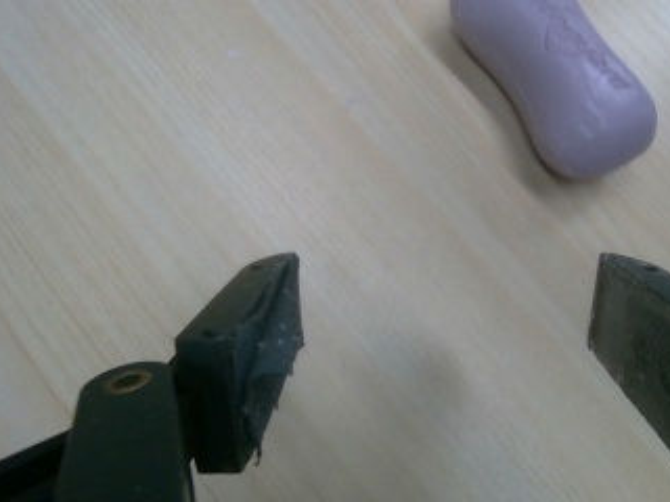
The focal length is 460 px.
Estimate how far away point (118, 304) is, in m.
0.126
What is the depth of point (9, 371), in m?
0.115
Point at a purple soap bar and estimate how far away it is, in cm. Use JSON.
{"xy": [557, 80], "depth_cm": 16.6}
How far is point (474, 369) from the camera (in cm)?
14.3
